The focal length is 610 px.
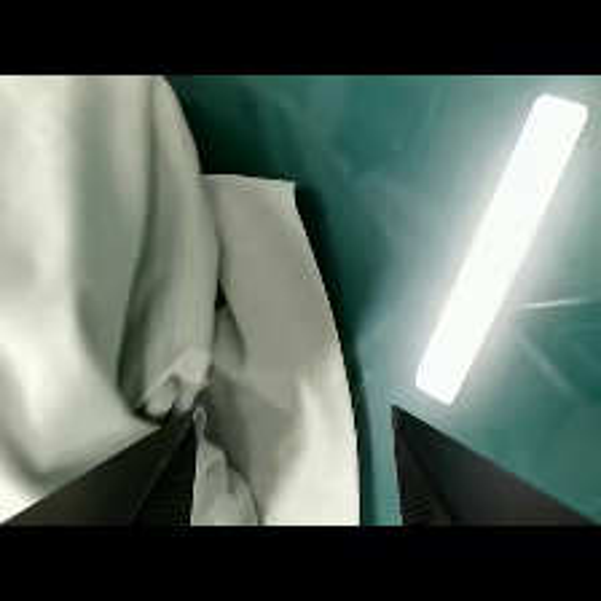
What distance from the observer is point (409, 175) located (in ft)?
0.740

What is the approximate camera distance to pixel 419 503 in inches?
5.93

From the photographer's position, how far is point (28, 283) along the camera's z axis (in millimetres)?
215

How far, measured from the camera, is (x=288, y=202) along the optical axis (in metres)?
0.249

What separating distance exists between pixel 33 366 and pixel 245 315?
0.306ft

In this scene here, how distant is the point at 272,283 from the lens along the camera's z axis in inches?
10.29

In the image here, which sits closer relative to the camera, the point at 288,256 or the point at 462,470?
the point at 462,470

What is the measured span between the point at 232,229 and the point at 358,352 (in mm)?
76

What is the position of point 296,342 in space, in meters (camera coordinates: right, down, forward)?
(0.015, 0.003, 0.261)

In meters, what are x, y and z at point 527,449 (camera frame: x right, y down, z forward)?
(0.094, 0.041, 0.218)

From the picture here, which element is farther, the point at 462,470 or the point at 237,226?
the point at 237,226

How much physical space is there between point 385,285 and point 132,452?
0.138 m

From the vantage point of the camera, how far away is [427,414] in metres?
0.242

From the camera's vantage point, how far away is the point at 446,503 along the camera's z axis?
0.129 m

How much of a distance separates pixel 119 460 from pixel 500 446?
0.494ft

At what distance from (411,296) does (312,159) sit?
70 millimetres

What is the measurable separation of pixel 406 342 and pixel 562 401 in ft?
0.193

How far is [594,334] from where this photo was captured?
0.635 ft

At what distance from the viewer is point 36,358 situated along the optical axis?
214 mm

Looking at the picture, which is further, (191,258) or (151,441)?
(191,258)

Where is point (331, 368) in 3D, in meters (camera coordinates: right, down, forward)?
(0.029, 0.015, 0.256)
